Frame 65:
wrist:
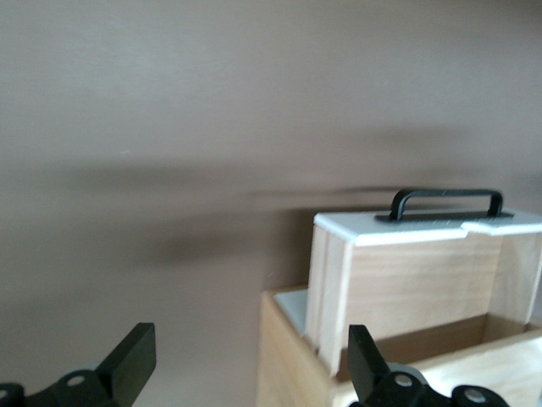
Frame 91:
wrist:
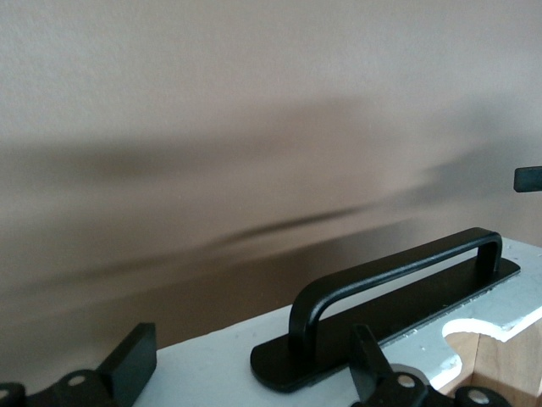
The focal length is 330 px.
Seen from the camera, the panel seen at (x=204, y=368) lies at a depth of 0.14 meters.
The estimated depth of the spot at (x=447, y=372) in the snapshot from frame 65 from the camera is 0.35 meters.
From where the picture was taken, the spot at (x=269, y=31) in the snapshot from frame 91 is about 0.25 meters away.
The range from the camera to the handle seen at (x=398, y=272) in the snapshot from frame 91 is 0.16 meters.
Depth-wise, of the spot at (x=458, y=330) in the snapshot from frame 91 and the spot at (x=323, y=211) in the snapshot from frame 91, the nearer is the spot at (x=458, y=330) in the snapshot from frame 91.
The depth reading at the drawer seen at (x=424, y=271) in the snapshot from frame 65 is 0.44 meters.
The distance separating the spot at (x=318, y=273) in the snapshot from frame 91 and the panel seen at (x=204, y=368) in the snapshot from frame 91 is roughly 0.22 meters.
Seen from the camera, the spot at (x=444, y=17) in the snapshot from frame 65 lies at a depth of 0.47 meters.
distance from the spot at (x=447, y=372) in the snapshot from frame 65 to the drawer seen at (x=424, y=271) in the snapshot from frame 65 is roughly 0.13 meters
